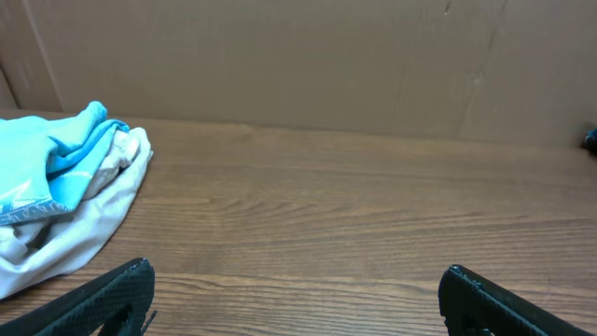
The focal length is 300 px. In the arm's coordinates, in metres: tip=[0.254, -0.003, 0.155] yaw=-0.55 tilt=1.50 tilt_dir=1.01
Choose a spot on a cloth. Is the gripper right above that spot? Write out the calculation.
Cloth: pixel (48, 246)
Spot straight below the gripper: below the picture
Error right in the picture ≈ -0.200 m
Error up in the picture ≈ 0.121 m
Picture right, in the arm's axes = (cos(yaw), sin(yaw)) = (cos(-0.55), sin(-0.55)) = (0.853, -0.523)
Picture up, in the arm's axes = (-sin(yaw), cos(yaw)) = (0.523, 0.853)
Move = error right * picture right + error up * picture up = -0.200 * (0.853, -0.523) + 0.121 * (0.523, 0.853) = (-0.107, 0.208) m
New position = tip + move = (0.254, -0.003) + (-0.107, 0.208) = (0.147, 0.205) m
Length of the move = sqrt((-0.107)^2 + 0.208^2) = 0.234 m
Lined up (within 0.02 m)? 0.234 >= 0.02, so no
